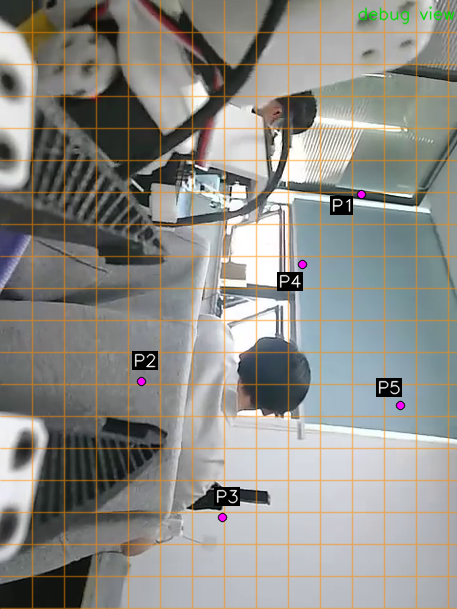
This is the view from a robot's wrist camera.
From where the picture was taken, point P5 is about 7.2 ft away.
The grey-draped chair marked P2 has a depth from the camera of 1.7 ft.
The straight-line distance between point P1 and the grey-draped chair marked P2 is 9.5 ft.
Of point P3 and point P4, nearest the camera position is point P3.
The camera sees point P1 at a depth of 10.1 ft.
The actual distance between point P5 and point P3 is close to 3.4 ft.
